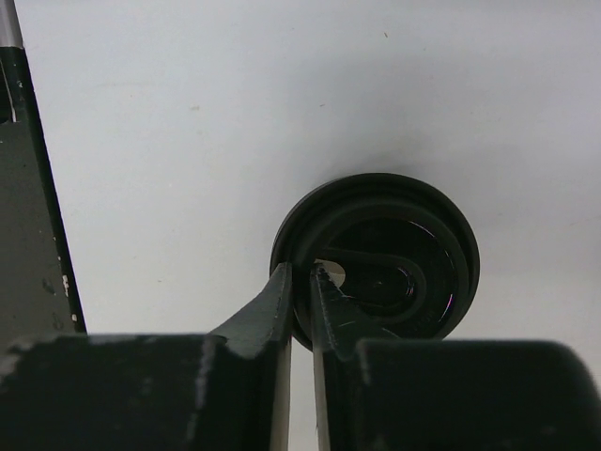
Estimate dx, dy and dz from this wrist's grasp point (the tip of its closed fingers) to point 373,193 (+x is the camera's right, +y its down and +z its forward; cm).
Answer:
(3.0, -3.1, 0.3)

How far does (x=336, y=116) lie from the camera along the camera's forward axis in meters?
0.23

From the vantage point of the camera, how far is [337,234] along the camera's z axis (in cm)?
14.7

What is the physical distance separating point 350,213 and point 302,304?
42 mm

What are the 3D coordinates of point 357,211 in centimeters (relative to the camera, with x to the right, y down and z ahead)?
(2.1, -0.6, 14.5)

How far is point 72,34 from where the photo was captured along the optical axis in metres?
0.21

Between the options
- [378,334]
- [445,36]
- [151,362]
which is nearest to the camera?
[151,362]

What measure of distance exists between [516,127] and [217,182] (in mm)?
200

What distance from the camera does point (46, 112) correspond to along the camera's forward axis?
0.739 ft

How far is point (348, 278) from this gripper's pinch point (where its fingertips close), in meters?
0.02

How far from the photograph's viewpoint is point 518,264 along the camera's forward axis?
0.861 ft

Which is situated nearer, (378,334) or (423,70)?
(378,334)

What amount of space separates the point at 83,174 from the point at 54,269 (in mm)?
69

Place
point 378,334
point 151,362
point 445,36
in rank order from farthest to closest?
point 445,36, point 378,334, point 151,362

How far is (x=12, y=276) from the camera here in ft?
0.81

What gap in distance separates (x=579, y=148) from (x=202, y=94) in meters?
0.25

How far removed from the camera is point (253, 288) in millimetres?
258

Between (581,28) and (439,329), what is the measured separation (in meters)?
0.21

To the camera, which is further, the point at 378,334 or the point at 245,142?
the point at 245,142

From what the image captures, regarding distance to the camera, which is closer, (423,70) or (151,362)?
(151,362)

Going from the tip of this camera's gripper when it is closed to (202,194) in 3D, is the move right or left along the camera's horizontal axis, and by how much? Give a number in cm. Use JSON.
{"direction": "left", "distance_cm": 6.6}

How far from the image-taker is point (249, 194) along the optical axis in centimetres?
24.2

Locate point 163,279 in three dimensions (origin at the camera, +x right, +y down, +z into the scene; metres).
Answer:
(-0.098, 0.036, 0.254)

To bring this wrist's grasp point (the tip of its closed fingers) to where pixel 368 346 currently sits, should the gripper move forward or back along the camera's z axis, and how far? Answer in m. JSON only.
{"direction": "back", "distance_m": 0.116}

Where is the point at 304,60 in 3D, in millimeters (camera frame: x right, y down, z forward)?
(0, -102, 224)

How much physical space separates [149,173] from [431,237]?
17.9 cm

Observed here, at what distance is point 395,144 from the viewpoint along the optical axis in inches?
9.37
